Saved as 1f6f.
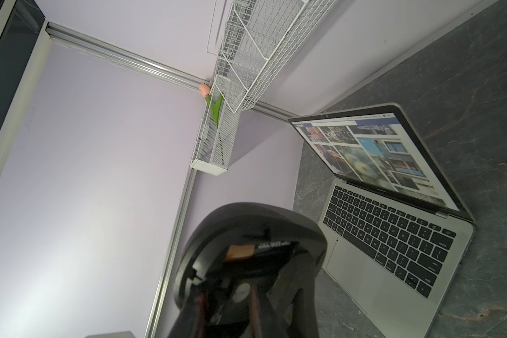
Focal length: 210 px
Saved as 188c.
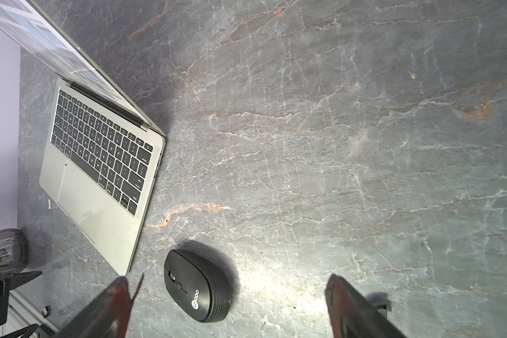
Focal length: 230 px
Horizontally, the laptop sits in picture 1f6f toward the right.
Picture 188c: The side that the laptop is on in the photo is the left.
